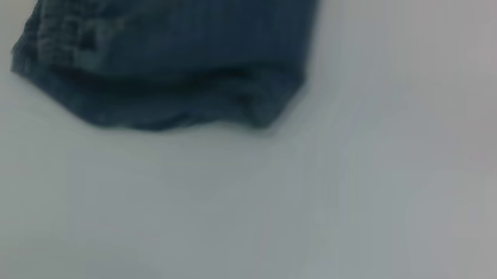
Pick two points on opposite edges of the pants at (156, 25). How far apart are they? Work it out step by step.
Actual size ≈ 25.9 cm
Edges: (25, 25), (312, 25)
Size in the image = 312 - 25 = 287 px
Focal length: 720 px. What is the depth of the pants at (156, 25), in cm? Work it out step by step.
Distance = focal length * actual size / size in the image = 720 * 25.9 / 287 = 65.0 cm
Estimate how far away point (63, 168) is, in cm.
63.2
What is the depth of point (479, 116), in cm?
54.6
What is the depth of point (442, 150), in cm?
54.6
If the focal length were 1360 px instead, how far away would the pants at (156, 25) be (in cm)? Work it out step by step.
Distance = focal length * actual size / size in the image = 1360 * 25.9 / 287 = 122.7 cm
